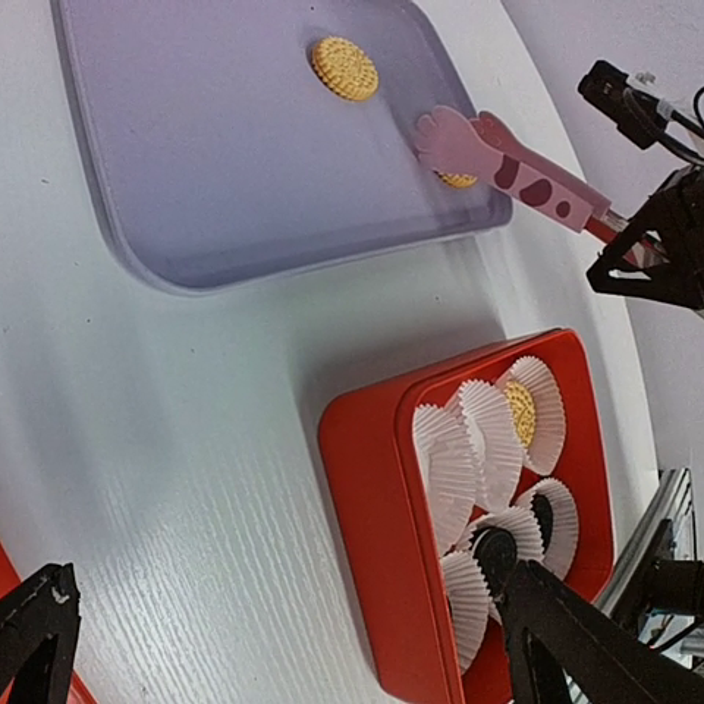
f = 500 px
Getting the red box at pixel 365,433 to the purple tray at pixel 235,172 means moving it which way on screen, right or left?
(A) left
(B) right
(A) left
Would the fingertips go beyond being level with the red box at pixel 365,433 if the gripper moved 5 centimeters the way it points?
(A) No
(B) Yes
(A) No
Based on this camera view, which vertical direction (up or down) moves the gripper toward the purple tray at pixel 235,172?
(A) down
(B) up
(B) up
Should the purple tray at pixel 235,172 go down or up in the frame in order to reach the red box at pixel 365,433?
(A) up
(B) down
(B) down
